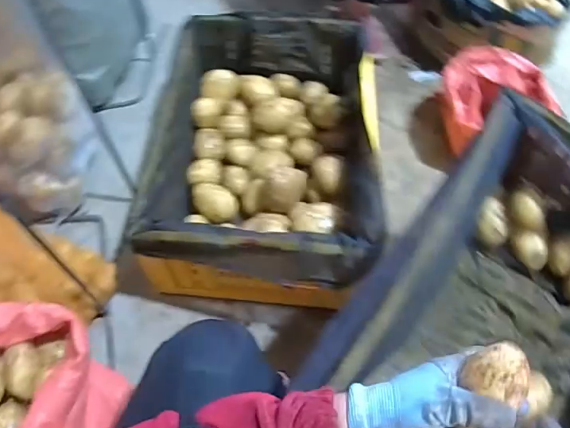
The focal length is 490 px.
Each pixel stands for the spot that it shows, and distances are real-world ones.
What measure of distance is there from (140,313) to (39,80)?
530 millimetres

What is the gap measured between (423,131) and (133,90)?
2.443 feet

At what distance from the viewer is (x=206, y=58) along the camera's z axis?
1.057 m

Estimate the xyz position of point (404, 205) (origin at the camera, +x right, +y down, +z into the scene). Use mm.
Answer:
(259, -26, 1042)

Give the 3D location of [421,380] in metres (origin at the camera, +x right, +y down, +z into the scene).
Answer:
(0.104, 0.117, 0.336)

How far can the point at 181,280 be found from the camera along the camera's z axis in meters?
0.860

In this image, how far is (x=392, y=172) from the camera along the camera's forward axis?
1.099 meters

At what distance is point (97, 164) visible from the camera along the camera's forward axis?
1050mm

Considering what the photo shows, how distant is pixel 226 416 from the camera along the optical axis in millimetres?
328

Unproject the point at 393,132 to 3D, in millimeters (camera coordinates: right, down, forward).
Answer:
(264, -203, 1157)

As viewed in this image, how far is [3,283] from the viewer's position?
2.786 feet

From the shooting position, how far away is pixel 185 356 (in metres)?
0.455

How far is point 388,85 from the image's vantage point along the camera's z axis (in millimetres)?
1226

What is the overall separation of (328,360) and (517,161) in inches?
17.57

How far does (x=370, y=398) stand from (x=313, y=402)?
1.68 inches

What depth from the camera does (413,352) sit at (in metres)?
0.626
